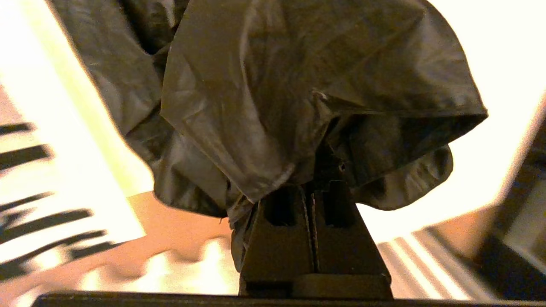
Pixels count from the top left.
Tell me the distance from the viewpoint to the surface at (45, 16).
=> 7.1 in from the camera.
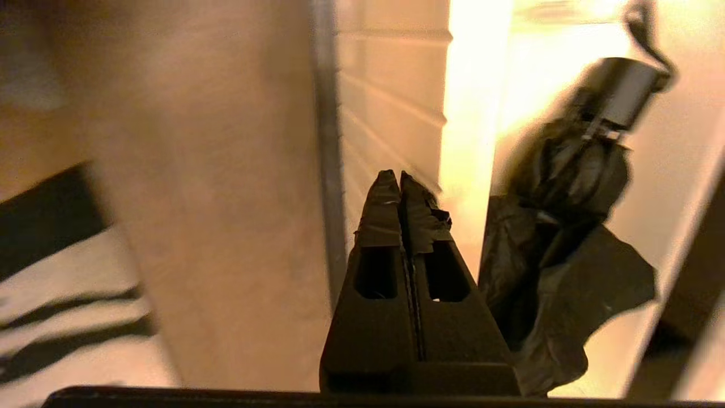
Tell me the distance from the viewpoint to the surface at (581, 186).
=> 7.9 in from the camera.
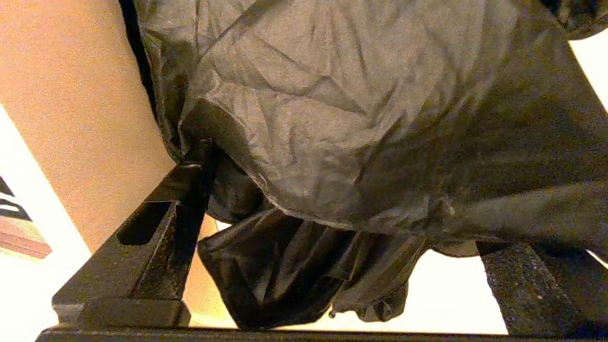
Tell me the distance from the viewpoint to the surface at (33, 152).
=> 3.1 in from the camera.
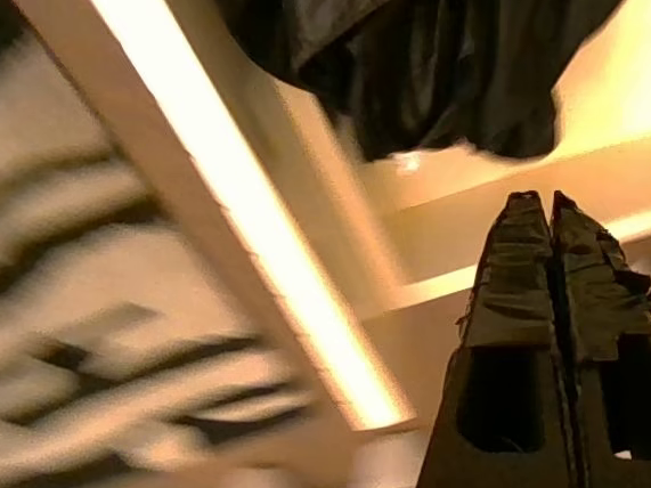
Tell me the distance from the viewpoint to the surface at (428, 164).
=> 14.3 in from the camera.
